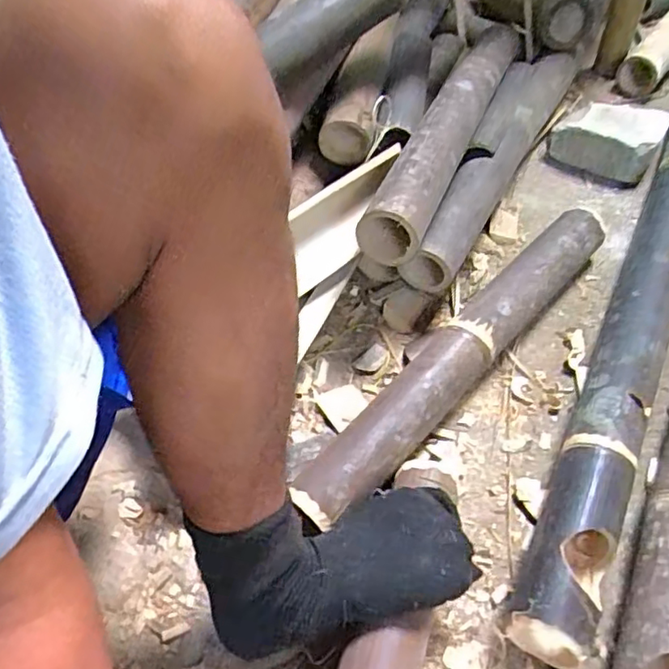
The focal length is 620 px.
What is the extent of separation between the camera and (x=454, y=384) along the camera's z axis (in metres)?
0.614

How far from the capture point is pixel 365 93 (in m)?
0.791

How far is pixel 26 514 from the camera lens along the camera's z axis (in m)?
0.221

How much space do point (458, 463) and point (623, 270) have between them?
0.357 metres

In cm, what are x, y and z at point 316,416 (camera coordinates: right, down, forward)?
(-2.0, 8.8, 66.4)

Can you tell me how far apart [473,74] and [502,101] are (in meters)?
0.063

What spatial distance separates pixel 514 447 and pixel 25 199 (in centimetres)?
54.4

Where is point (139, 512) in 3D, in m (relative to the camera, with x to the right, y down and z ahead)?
(-0.188, 0.171, 0.595)

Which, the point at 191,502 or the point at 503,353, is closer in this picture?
the point at 191,502

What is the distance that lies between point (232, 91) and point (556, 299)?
2.013 ft

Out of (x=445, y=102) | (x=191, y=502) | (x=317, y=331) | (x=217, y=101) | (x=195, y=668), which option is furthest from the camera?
(x=445, y=102)

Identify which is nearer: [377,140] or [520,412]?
[520,412]

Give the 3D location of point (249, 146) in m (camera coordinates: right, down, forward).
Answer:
(-0.038, -0.083, 0.272)

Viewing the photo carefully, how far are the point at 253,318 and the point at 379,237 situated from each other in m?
0.328

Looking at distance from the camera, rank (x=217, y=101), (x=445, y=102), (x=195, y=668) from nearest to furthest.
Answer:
(x=217, y=101) < (x=195, y=668) < (x=445, y=102)

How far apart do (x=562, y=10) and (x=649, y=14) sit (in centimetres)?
22.4

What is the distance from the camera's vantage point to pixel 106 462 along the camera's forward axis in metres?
0.623

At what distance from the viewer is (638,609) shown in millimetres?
502

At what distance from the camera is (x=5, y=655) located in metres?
0.227

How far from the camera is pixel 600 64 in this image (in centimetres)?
111.8

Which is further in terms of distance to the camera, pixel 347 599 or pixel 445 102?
pixel 445 102

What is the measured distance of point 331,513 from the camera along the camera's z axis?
0.537 metres

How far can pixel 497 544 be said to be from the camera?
0.580 metres
